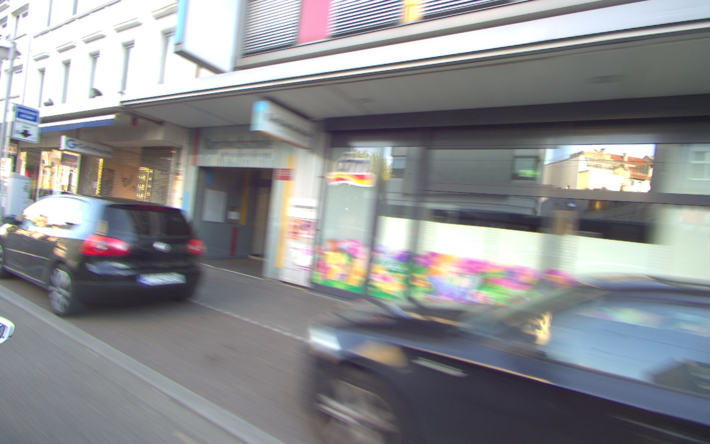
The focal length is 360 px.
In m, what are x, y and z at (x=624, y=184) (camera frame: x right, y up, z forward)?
(5.60, 0.96, 7.64)

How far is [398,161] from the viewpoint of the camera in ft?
24.0

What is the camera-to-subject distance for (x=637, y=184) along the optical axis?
7511 millimetres

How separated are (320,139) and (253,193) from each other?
4539mm

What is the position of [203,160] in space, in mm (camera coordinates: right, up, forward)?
(-3981, 1797, 9495)

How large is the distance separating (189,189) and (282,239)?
3.58 metres

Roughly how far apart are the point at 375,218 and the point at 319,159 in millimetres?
1810

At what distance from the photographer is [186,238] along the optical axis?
519cm

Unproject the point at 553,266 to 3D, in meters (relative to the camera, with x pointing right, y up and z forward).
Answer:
(2.82, -0.48, 5.24)

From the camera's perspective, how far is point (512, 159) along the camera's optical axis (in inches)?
263

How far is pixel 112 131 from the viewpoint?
35.5 ft

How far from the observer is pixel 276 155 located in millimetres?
8144

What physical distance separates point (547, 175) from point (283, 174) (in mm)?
5590

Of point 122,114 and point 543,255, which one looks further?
point 122,114

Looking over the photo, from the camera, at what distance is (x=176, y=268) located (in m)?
4.94

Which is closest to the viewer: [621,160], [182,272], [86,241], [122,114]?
[86,241]

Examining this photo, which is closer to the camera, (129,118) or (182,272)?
(182,272)

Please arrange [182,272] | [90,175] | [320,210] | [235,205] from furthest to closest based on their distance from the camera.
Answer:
[90,175]
[235,205]
[320,210]
[182,272]

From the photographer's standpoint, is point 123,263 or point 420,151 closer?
point 123,263

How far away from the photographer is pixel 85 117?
996cm

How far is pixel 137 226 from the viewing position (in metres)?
5.75

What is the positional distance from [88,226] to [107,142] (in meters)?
8.16

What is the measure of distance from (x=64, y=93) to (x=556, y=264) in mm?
18565
